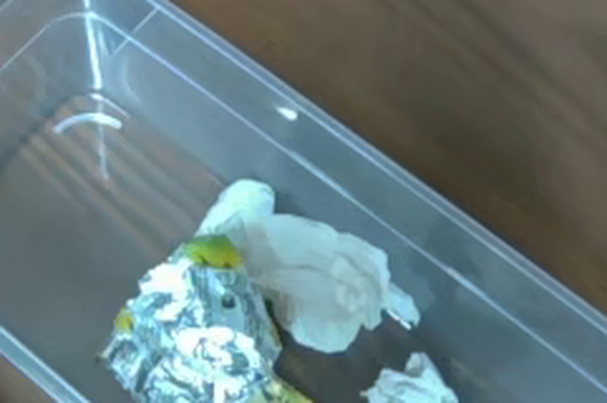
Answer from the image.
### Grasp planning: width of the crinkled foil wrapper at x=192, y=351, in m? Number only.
0.066

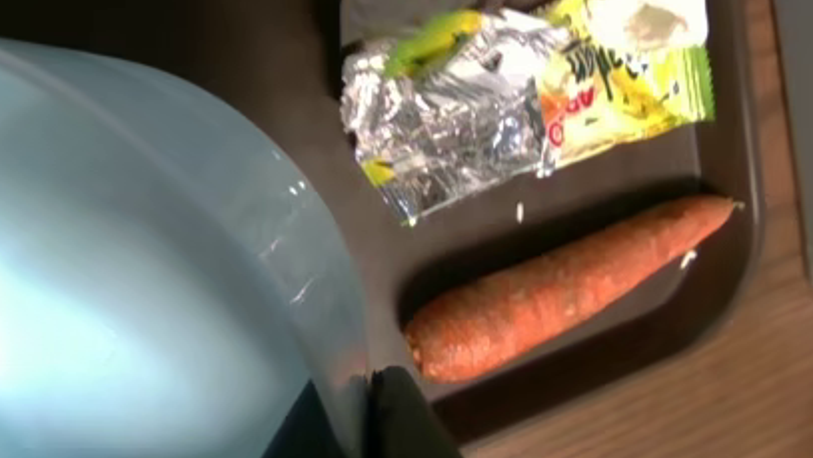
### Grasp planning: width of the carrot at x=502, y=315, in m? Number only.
0.023

